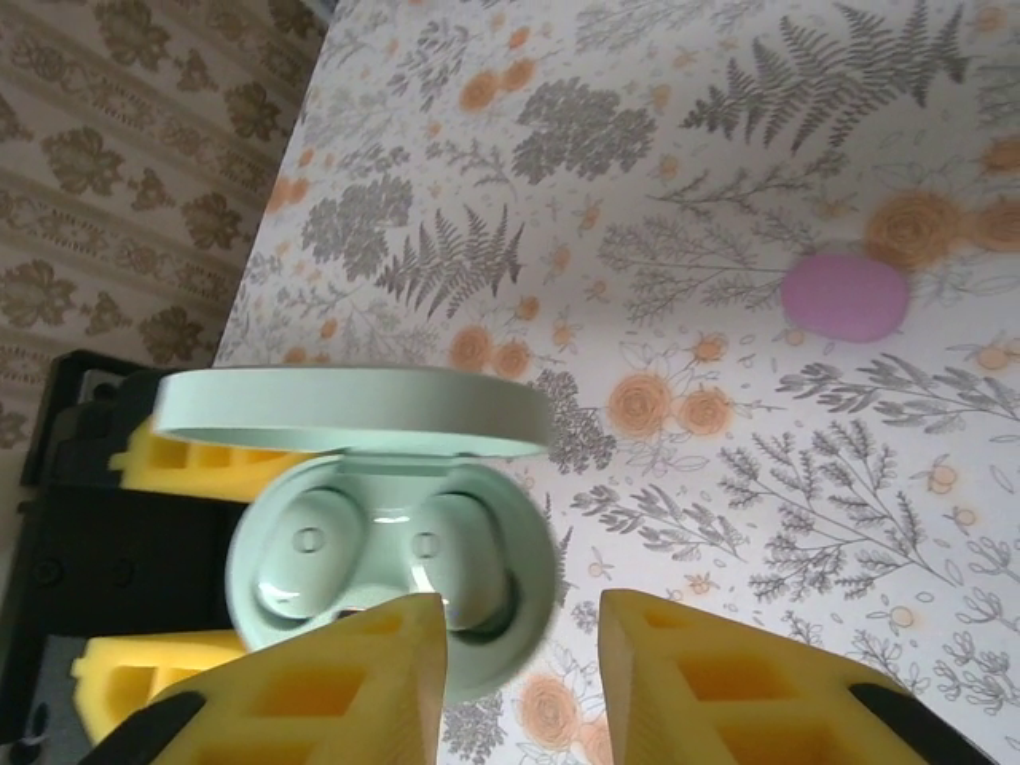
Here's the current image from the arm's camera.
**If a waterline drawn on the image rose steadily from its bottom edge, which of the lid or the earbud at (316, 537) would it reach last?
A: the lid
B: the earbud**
A

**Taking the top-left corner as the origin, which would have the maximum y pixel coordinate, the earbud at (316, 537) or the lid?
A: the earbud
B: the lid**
A

